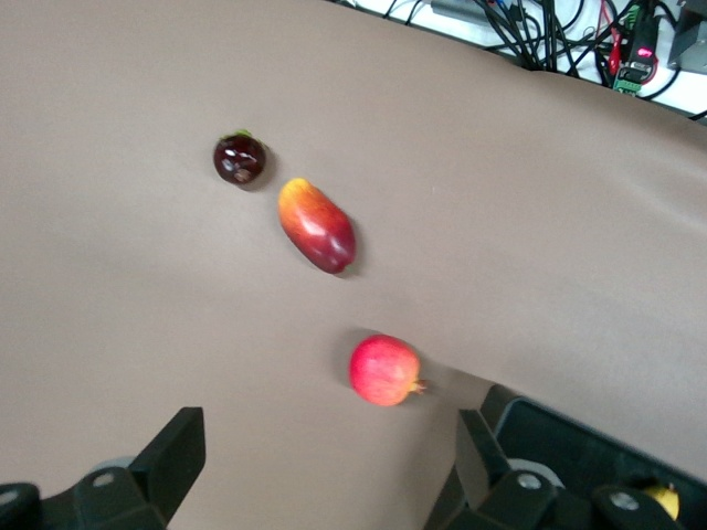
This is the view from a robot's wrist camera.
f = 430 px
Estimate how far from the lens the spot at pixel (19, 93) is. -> About 57.1 cm
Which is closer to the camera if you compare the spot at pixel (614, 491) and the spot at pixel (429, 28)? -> The spot at pixel (614, 491)
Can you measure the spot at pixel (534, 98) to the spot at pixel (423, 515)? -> About 51.7 cm
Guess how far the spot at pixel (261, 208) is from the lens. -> About 53.9 cm
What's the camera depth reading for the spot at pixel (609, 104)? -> About 49.6 cm
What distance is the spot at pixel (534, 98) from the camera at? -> About 51.1 cm
